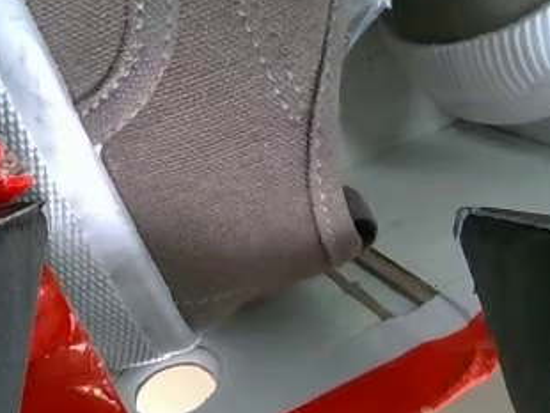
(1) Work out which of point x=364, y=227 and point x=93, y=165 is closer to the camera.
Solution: point x=93, y=165
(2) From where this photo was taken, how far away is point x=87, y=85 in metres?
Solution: 0.095
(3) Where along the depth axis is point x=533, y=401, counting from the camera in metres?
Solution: 0.090
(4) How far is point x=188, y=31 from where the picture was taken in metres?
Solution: 0.099
